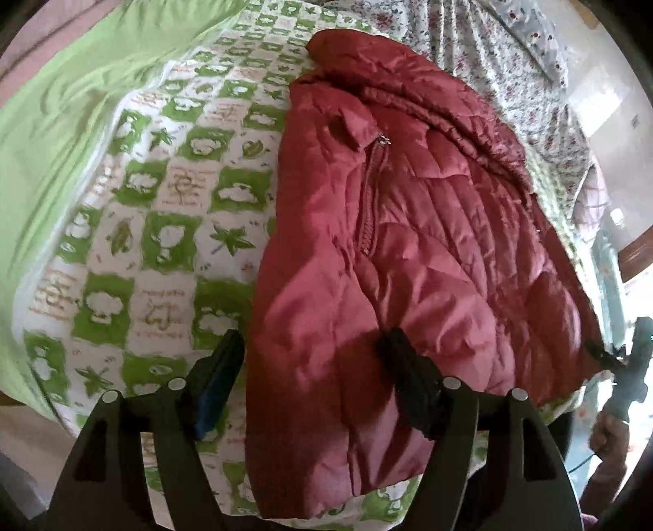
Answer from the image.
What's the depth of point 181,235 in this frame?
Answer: It's roughly 14.3 centimeters from the lens.
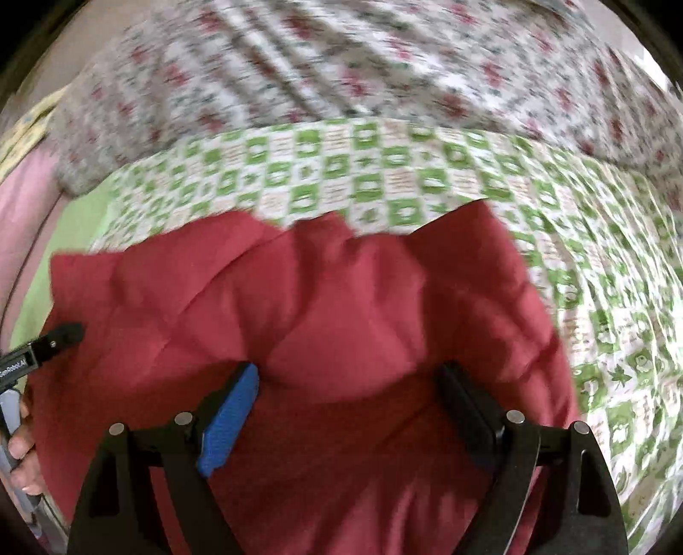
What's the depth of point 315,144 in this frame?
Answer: It's roughly 32.0 centimeters from the lens.
